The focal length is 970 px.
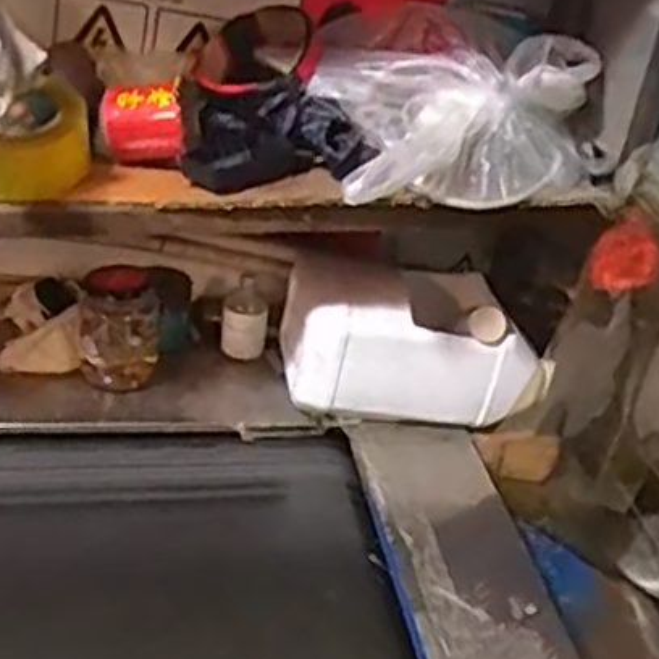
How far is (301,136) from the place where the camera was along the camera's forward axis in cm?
90.8

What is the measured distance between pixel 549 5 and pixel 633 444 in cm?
46.8

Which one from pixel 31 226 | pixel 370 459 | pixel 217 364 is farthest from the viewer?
pixel 217 364

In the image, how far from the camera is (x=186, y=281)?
113.0 cm

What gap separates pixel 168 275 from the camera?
3.555ft

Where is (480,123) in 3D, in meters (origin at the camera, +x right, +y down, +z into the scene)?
(0.132, -0.179, 0.854)

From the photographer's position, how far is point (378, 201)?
848 millimetres

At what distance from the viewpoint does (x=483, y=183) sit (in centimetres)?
86.3

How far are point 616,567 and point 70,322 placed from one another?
0.630 metres

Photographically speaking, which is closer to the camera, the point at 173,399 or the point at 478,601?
the point at 478,601

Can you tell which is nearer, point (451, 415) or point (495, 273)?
point (451, 415)

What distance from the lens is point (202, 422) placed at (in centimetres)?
100.9

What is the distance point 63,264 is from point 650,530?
2.260 ft

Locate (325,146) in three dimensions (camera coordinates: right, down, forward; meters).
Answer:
(-0.004, -0.164, 0.877)

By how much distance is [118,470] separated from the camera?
0.934 meters

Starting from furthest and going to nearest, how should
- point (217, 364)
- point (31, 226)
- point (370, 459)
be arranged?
point (217, 364) → point (370, 459) → point (31, 226)

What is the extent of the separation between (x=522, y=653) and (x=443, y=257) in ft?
1.713

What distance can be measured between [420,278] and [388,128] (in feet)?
0.732

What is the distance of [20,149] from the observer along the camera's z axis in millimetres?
794

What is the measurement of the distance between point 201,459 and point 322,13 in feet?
1.602

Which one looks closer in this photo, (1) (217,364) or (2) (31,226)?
(2) (31,226)

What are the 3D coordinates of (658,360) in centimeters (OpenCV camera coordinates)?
(29.0, 2.8, 85.6)

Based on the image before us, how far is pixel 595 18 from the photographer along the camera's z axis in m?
1.014
